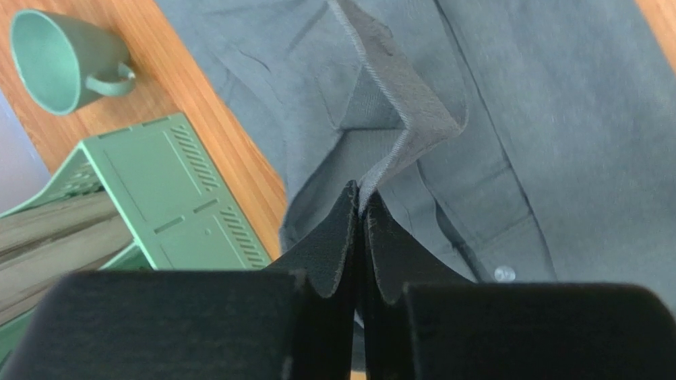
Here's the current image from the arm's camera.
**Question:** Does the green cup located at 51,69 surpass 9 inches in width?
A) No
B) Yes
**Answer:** A) No

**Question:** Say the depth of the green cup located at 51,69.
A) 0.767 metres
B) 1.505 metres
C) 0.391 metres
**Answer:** C) 0.391 metres

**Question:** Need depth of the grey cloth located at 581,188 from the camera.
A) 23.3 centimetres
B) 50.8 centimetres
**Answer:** A) 23.3 centimetres

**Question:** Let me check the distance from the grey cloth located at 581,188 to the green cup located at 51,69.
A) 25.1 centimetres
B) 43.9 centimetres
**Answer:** B) 43.9 centimetres

